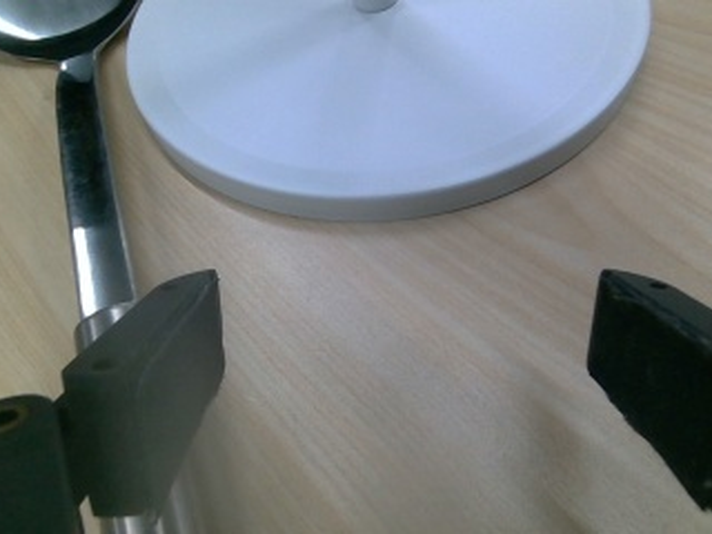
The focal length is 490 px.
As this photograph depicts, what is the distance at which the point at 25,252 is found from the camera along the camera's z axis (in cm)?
16.5

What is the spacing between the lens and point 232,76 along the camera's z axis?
0.185m

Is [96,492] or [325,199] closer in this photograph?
[96,492]

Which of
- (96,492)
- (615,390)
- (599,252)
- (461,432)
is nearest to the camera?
(96,492)

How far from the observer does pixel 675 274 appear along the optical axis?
0.135m

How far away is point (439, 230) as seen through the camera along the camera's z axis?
0.495ft

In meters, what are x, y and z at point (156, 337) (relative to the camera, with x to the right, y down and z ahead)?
(-0.030, 0.010, 0.072)

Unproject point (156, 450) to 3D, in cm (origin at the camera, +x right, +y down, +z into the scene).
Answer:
(-2.8, 2.6, 6.8)

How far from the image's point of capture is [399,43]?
0.604ft

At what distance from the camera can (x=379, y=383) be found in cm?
12.9

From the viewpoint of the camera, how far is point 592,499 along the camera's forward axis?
0.110 meters

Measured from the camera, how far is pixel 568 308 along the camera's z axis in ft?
0.438

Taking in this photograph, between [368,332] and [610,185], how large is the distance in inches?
3.57

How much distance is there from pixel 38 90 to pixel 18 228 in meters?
0.077

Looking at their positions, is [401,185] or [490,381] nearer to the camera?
[490,381]

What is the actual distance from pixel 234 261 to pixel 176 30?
11.6cm

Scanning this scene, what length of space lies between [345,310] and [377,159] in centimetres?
5.1

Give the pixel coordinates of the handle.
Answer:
[94,234]
